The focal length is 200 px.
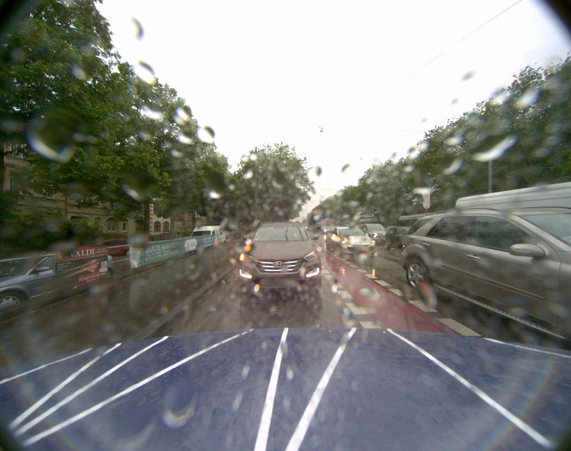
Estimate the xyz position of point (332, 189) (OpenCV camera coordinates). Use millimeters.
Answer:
(9010, -7633, 39589)

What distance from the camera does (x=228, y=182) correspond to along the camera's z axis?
36.7 meters

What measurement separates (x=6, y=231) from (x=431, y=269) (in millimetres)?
15728

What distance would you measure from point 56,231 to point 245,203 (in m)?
33.7

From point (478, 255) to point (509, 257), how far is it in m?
0.32

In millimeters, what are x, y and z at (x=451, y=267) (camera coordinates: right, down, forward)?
(2901, 686, 3518)

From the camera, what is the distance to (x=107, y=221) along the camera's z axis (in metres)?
30.0

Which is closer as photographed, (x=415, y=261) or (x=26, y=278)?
(x=415, y=261)

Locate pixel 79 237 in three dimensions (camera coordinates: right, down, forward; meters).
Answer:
(-19.60, 0.97, 19.00)

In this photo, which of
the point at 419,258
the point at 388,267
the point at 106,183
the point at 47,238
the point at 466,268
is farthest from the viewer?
the point at 47,238

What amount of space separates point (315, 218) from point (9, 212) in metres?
39.7

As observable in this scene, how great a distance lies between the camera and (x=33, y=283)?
17.0ft

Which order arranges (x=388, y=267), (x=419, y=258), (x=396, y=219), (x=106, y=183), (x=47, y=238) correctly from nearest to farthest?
(x=419, y=258) < (x=388, y=267) < (x=106, y=183) < (x=47, y=238) < (x=396, y=219)

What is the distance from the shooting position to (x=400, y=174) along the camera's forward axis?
184 feet

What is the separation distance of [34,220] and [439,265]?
25002 mm

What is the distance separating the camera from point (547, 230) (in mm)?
2665

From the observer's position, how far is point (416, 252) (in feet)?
14.8

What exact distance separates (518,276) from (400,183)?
5032 cm

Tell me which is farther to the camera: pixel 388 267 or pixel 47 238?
pixel 47 238

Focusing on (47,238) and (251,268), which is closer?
(251,268)

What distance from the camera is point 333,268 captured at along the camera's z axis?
7.74 meters

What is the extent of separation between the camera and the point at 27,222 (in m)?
14.7

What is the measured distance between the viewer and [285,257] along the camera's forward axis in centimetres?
428
